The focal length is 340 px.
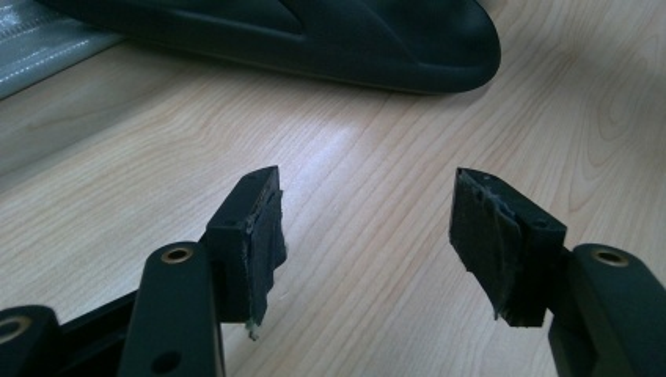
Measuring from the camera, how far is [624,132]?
24.2 centimetres

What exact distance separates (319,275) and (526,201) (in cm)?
9.4

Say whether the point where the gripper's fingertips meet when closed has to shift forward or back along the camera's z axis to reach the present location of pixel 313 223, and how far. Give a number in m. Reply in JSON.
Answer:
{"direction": "forward", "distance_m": 0.048}

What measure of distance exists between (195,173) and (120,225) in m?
0.037

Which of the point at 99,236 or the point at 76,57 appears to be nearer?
the point at 99,236

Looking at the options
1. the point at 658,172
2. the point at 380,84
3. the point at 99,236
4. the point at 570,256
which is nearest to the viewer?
the point at 570,256

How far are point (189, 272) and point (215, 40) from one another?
135 mm

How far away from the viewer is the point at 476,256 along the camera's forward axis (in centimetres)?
9.0

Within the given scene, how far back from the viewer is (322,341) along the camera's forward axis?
139 mm

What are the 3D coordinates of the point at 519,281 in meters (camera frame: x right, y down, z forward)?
(0.040, 0.020, 0.074)

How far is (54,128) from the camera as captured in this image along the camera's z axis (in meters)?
0.150

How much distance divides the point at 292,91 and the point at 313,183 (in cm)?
5.6

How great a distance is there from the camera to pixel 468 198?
93mm

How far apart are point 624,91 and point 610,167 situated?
8.5 centimetres

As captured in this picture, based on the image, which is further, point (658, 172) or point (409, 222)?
point (658, 172)

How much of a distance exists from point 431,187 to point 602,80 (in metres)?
0.195

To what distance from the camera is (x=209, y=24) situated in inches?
6.23

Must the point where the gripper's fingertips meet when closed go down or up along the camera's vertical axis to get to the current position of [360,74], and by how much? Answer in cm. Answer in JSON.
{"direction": "up", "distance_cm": 6.2}

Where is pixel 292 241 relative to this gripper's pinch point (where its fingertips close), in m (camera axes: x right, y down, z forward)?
(-0.028, 0.022, 0.042)

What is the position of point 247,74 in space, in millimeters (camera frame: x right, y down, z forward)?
(-47, -62, 186)

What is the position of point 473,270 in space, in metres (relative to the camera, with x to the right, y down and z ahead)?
(0.038, 0.022, 0.092)

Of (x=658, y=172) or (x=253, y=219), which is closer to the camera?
(x=253, y=219)

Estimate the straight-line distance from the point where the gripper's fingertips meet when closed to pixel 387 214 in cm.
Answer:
6.2

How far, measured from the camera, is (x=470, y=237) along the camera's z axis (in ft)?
0.303

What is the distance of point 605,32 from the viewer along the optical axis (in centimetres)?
29.4

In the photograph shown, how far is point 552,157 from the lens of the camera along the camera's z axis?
214 millimetres

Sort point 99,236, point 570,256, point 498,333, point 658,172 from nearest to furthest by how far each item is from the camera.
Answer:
point 570,256, point 99,236, point 498,333, point 658,172
